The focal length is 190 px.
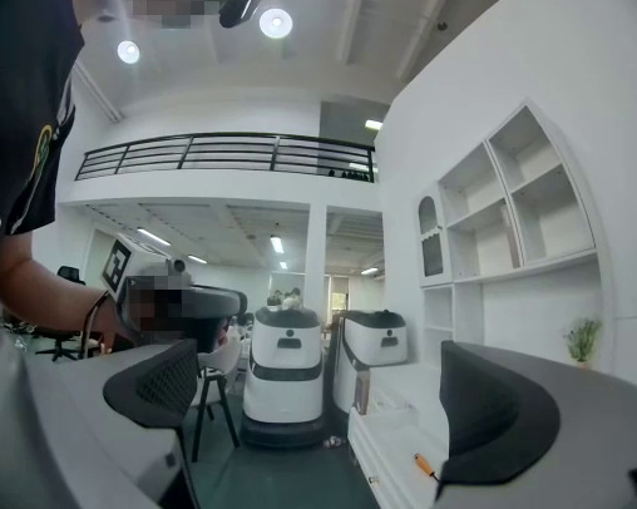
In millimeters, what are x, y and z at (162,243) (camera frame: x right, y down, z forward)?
(-4205, -270, 4251)

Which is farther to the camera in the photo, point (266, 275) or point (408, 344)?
point (266, 275)

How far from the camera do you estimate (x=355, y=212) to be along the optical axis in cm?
246.5

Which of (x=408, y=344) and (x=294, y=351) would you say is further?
(x=408, y=344)

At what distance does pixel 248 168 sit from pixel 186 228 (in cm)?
246.2

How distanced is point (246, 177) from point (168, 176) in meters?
1.139

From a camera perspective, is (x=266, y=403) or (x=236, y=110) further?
(x=236, y=110)

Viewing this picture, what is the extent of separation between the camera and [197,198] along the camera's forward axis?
2154 mm

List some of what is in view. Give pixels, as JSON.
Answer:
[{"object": "drawer", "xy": [388, 487]}, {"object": "screwdriver", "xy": [423, 467]}]

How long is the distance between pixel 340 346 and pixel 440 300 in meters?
0.901

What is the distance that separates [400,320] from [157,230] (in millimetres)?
5211

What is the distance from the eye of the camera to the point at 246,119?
2800 mm

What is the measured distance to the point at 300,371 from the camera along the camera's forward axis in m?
1.217

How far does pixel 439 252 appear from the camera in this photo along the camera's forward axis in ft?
3.316

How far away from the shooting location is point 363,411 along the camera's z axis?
0.966 metres

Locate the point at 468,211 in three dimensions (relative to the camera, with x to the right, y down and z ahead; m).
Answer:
(0.977, -0.277, 1.036)

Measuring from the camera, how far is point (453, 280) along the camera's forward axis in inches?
35.24

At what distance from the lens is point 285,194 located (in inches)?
88.97
